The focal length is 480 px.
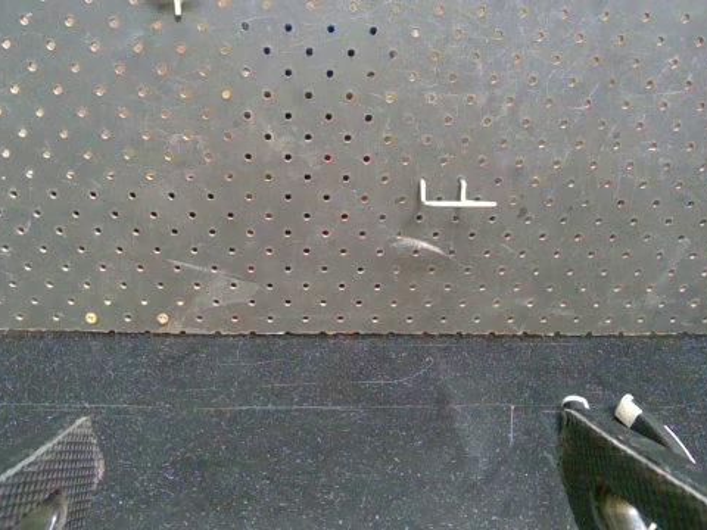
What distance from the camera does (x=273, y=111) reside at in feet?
0.983

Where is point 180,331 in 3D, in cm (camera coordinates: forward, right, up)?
(34.5, -12.9, -5.0)

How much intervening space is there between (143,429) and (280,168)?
0.596ft

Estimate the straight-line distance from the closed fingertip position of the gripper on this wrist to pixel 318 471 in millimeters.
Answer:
179

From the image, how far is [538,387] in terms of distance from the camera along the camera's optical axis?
1.081 feet

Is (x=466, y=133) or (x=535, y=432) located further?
(x=466, y=133)

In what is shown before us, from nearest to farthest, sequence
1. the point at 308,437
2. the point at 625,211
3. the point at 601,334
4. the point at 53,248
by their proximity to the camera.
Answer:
the point at 308,437 < the point at 53,248 < the point at 625,211 < the point at 601,334

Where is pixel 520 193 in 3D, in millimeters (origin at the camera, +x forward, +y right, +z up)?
(336, 113, 49)

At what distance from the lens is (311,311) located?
0.351 m

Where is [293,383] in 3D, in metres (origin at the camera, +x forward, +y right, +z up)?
(0.314, -0.040, -0.078)

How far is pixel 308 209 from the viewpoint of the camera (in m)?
0.324

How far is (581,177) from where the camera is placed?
33.6cm

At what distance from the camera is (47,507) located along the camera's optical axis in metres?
0.083

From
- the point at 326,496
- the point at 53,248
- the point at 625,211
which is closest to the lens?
the point at 326,496

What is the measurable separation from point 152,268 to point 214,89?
130 mm

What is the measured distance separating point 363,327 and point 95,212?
20.5 cm

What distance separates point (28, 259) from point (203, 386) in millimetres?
153

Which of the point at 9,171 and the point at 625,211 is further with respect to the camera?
the point at 625,211

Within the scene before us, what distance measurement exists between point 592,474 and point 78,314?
34.5 centimetres

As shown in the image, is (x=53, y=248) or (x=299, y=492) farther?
(x=53, y=248)

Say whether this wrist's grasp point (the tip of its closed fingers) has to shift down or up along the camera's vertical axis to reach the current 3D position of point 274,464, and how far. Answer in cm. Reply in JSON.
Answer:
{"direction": "down", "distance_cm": 7.4}

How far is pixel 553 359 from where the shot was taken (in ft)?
1.166

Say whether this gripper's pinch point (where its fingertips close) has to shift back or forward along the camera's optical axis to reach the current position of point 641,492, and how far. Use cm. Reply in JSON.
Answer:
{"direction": "back", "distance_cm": 2.4}

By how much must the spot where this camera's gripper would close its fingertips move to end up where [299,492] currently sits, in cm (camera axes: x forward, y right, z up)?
(15.0, -2.1, -8.3)

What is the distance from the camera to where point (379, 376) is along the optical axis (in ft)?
1.070

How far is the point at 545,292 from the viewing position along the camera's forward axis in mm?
364

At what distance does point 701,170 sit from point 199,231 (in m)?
0.347
